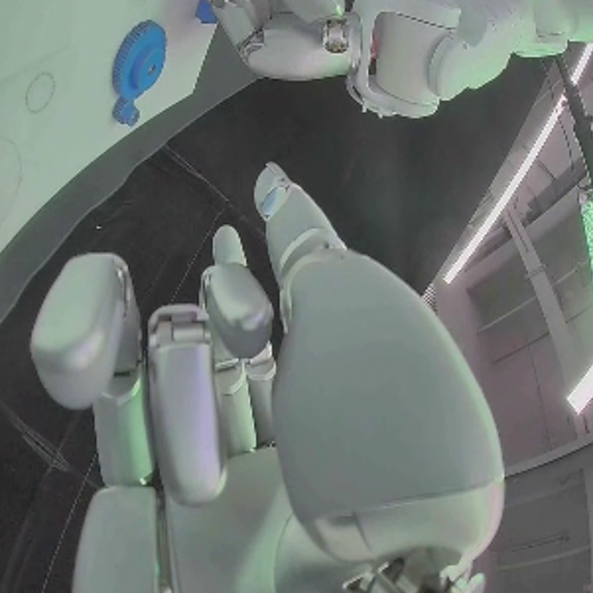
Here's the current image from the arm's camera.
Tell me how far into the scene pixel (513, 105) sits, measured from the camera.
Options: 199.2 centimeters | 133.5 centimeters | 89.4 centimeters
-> 89.4 centimeters
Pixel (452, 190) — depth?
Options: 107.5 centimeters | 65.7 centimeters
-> 107.5 centimeters
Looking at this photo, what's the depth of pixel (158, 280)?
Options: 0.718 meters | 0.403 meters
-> 0.718 meters
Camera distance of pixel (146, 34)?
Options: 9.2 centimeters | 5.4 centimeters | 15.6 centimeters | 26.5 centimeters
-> 15.6 centimeters
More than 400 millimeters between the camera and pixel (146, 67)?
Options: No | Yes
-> No
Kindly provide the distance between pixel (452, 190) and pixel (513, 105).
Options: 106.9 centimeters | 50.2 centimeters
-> 50.2 centimeters
